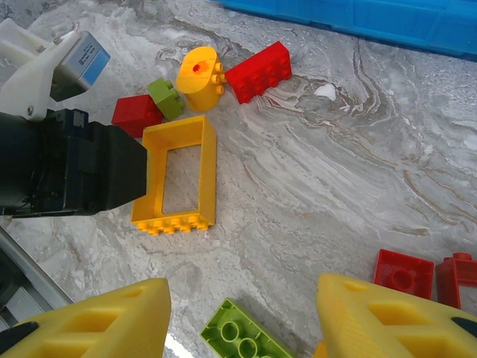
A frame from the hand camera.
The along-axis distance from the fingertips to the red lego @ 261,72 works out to 22.8cm.
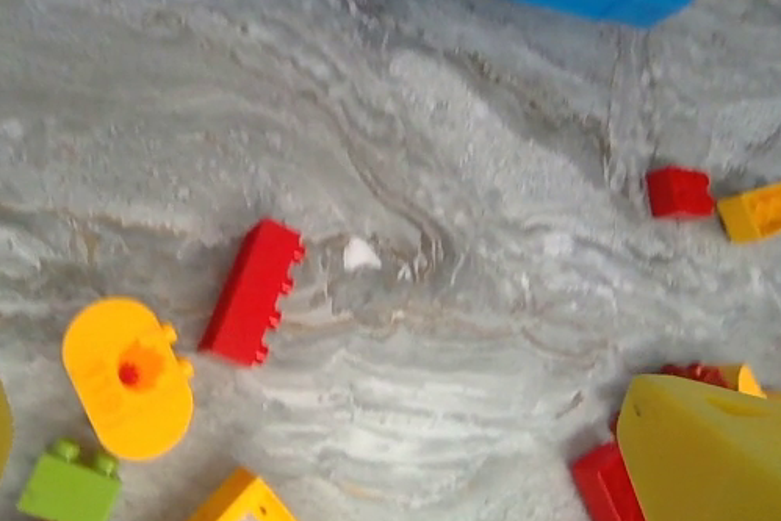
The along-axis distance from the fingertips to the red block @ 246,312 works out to 14.2cm.
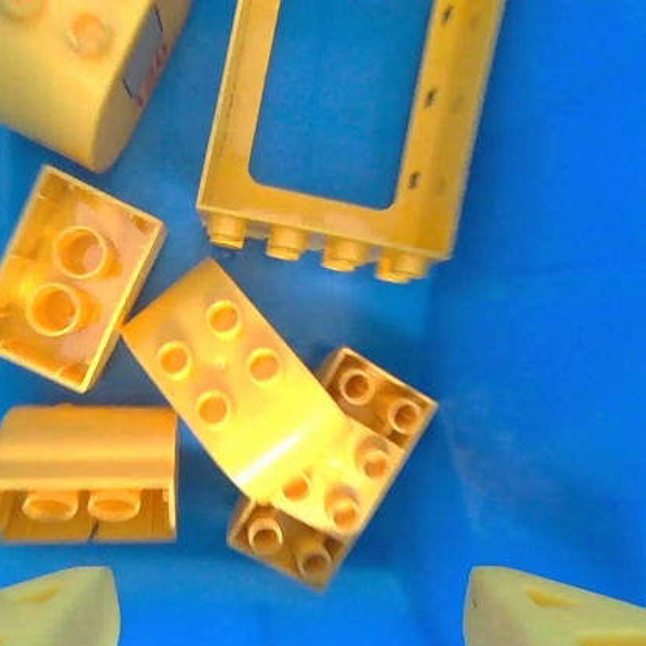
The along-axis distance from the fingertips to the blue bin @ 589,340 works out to 3.5cm.
